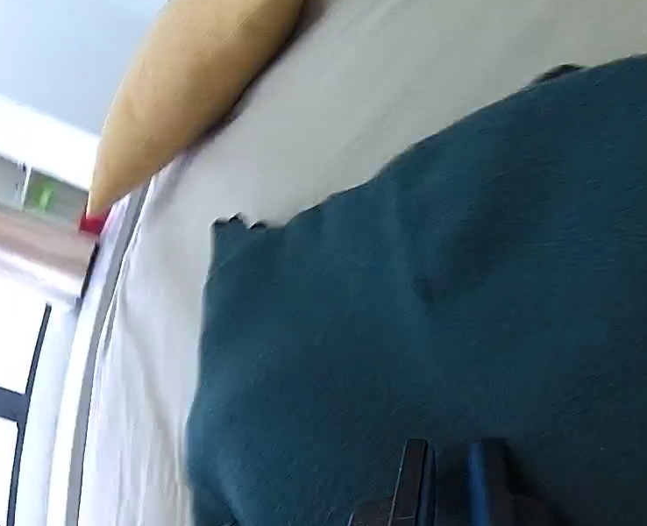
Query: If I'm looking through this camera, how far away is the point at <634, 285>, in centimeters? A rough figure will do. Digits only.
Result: 11
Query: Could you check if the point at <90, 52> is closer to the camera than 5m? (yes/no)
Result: Yes.
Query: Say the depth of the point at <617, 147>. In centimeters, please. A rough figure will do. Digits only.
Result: 12
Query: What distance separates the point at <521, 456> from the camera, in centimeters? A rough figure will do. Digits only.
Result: 11
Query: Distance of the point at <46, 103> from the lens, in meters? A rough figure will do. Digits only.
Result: 2.07
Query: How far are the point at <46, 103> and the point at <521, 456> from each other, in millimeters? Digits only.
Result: 2452
